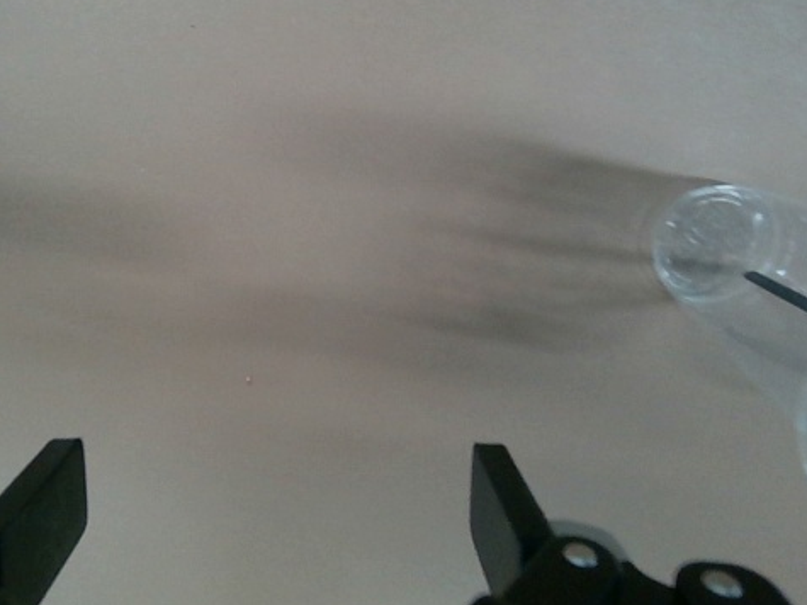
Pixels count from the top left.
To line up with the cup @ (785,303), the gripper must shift right.
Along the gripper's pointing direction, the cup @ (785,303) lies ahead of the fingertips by 17 centimeters.
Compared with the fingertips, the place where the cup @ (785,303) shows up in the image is higher.
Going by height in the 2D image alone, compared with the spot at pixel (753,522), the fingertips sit higher.
